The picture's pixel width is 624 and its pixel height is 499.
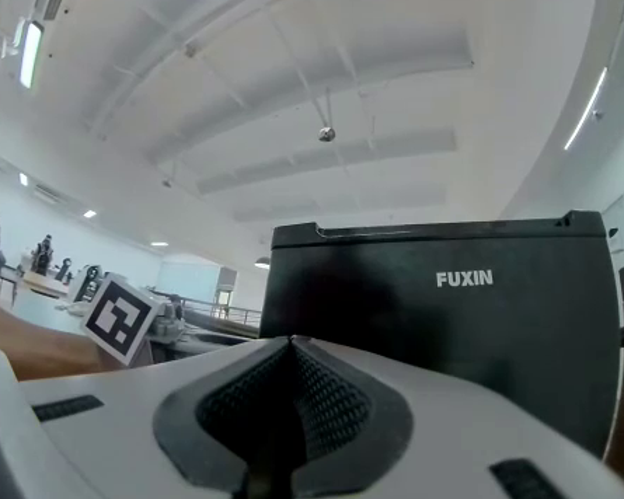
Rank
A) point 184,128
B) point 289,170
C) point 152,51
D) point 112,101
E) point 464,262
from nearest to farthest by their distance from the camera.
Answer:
point 464,262
point 152,51
point 112,101
point 184,128
point 289,170

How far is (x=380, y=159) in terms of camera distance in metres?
3.387

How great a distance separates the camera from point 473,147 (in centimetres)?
287.0

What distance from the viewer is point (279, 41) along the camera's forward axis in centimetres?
168.7

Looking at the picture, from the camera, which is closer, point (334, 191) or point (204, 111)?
point (204, 111)

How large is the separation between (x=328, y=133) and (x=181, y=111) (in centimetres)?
247.1

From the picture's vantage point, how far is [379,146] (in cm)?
328.9

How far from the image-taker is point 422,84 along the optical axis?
2.077 metres

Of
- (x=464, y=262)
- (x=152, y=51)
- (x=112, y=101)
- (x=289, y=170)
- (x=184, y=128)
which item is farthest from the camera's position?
(x=289, y=170)

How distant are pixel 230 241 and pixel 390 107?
580.0cm

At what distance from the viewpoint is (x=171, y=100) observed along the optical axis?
231.9 cm

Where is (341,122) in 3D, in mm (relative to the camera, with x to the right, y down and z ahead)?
(475, -1907, 2874)

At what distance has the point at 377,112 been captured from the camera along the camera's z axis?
2643mm

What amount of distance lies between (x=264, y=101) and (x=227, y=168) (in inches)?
81.15

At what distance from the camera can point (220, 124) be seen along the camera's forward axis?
9.340 ft

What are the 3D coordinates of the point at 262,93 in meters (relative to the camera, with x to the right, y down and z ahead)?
(-0.641, -2.122, 2.384)

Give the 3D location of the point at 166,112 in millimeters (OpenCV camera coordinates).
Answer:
(-2325, -2169, 2527)

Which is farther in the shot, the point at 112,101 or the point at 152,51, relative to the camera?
the point at 112,101

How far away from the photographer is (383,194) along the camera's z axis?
450.1 centimetres

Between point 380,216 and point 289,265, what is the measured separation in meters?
5.403

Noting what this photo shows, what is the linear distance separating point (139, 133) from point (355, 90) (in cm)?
384.5

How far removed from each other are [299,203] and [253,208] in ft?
4.538
